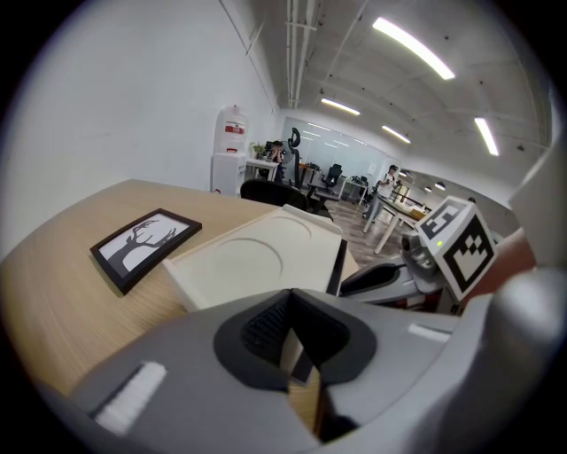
the box lid near 253,257 depth value - 15 cm
pixel 178,224 z-depth - 25 cm
pixel 356,197 depth value - 473 cm
pixel 289,118 minus pixel 185,255 depth - 371 cm
